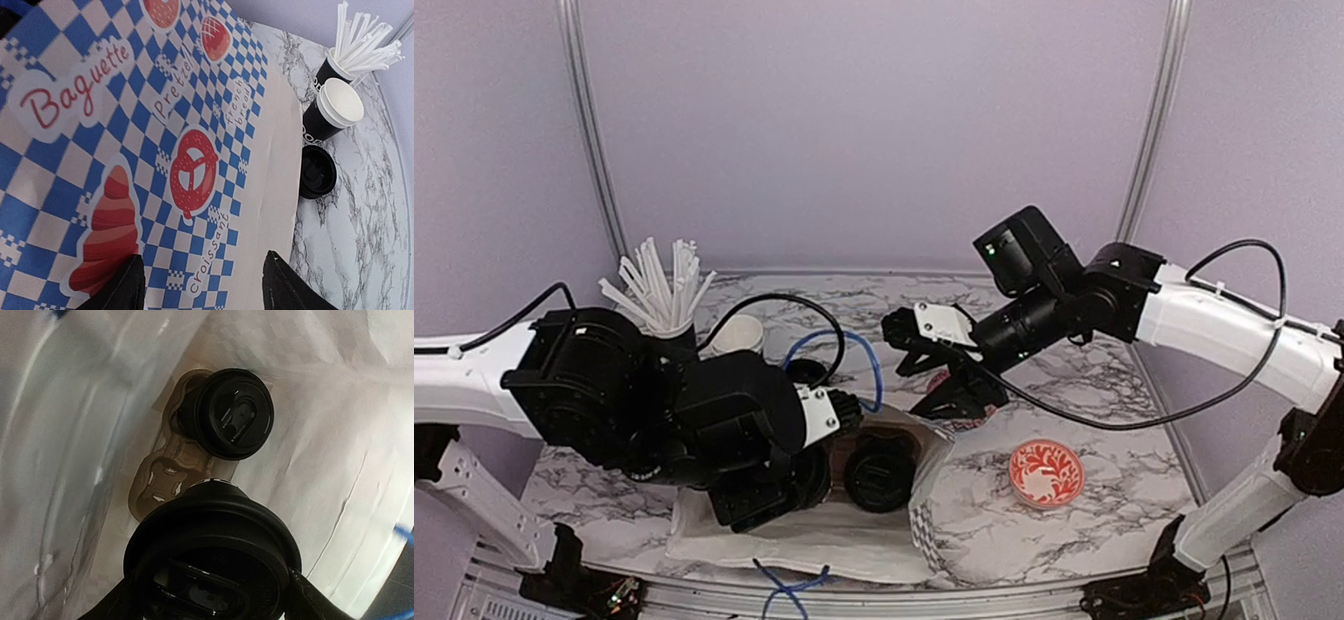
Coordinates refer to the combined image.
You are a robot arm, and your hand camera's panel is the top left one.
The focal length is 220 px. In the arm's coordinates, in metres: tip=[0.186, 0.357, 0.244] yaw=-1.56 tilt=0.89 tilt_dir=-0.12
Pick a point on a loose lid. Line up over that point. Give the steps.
Loose lid: pixel (317, 171)
Spot straight below the gripper: (177, 254)
Error right in the picture ≈ 0.240 m
Error up in the picture ≈ 0.129 m
Picture right, in the arm's axes = (cos(yaw), sin(yaw)) = (cos(-1.56), sin(-1.56)) = (0.011, -1.000)
Picture up, in the arm's axes = (-sin(yaw), cos(yaw)) = (1.000, 0.011)
Move = error right * picture right + error up * picture up = 0.240 * (0.011, -1.000) + 0.129 * (1.000, 0.011) = (0.132, -0.239) m
New position = tip + move = (0.186, 0.357) + (0.132, -0.239) = (0.318, 0.118) m
Length of the move = sqrt(0.132^2 + (-0.239)^2) = 0.273 m
Lined up already (within 0.02 m)? 0.273 >= 0.02, so no
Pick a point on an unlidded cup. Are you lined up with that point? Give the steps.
Unlidded cup: pixel (336, 106)
Spot straight below the gripper: (177, 254)
Error right in the picture ≈ 0.239 m
Error up in the picture ≈ 0.205 m
Picture right, in the arm's axes = (cos(yaw), sin(yaw)) = (cos(-1.56), sin(-1.56)) = (0.011, -1.000)
Picture up, in the arm's axes = (-sin(yaw), cos(yaw)) = (1.000, 0.011)
Move = error right * picture right + error up * picture up = 0.239 * (0.011, -1.000) + 0.205 * (1.000, 0.011) = (0.208, -0.237) m
New position = tip + move = (0.186, 0.357) + (0.208, -0.237) = (0.394, 0.120) m
Length of the move = sqrt(0.208^2 + (-0.237)^2) = 0.315 m
Lined up (within 0.02 m)? 0.315 >= 0.02, so no
